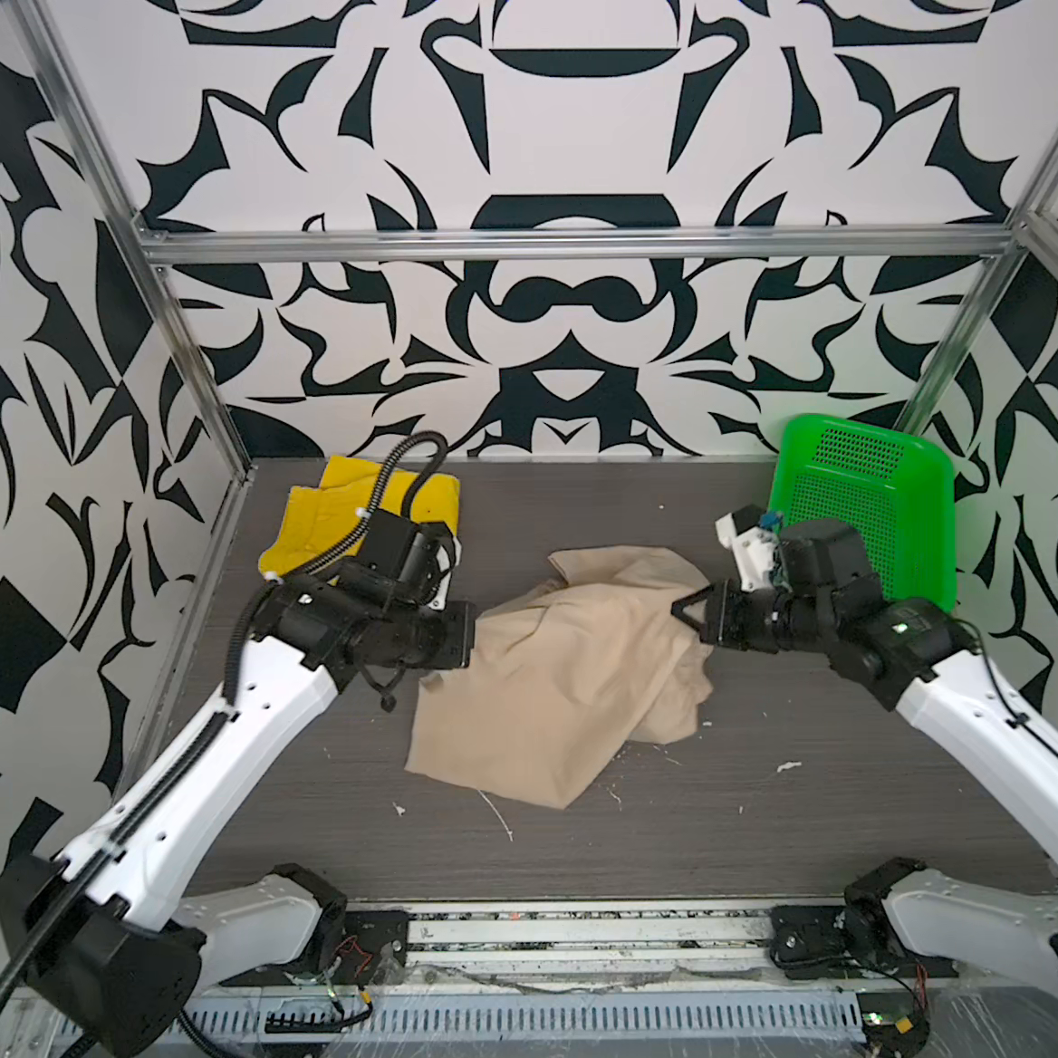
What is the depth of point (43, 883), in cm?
38.8
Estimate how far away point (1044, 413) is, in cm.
91.7
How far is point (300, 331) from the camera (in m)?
1.092
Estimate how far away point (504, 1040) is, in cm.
70.2
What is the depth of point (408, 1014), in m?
0.715
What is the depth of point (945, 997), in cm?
72.3
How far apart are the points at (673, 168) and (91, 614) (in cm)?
94.8
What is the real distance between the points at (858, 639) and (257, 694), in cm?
45.1
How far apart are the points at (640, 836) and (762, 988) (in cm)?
19.4
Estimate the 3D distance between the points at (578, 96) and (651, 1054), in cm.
106.9
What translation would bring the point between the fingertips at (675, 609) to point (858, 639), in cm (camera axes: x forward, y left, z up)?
-22.1, -10.1, 0.1
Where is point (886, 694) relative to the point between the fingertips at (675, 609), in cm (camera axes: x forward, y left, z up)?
-23.0, -11.9, -4.0
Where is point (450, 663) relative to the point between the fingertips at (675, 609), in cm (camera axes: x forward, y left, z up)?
-11.0, 23.7, -3.9
